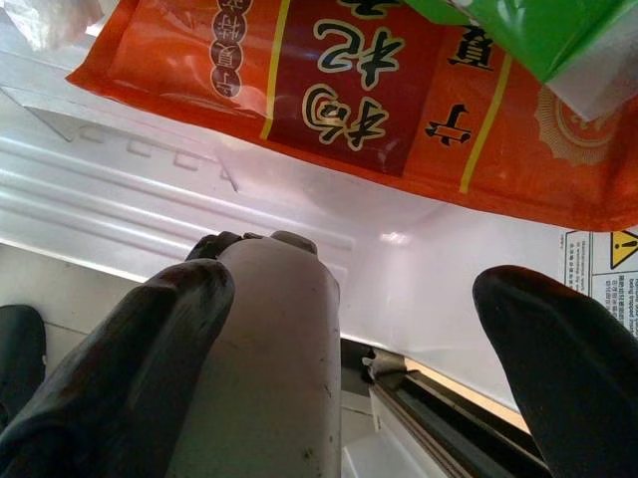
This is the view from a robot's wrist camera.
Point 170,240 — depth, in centimetres? Leave out the unit.
41.7
How far is point 529,216 from me, looking through this camera, in centimetres? Leave out the unit.
14.1
Work out which of point 197,449 and point 244,119 is closer to the camera.
point 197,449
What is the distance between the camera and point 443,368, in centimetres? Leave out the unit.
32.3
In the actual world, point 170,240 is how far from point 529,216, in centimetres? Leave out the unit.
35.8
For this photo, is point 117,257 or point 199,110 closer to the camera?
point 199,110
how far point 244,119 from point 199,110
In centimetres, please. Leave out the unit.
1.7
